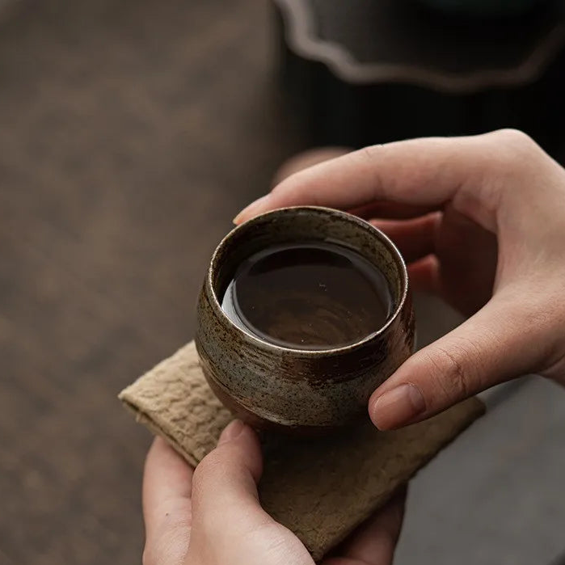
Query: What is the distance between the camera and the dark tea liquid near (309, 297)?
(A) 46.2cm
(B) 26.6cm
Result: A
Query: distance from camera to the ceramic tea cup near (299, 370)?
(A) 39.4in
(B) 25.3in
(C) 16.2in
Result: C
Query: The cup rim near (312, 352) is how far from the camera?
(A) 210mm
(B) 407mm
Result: B
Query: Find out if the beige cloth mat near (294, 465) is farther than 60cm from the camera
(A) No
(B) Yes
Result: A
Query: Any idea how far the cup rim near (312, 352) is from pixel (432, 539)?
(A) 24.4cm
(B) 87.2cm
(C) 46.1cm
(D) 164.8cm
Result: A
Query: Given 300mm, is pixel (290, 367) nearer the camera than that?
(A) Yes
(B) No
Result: B
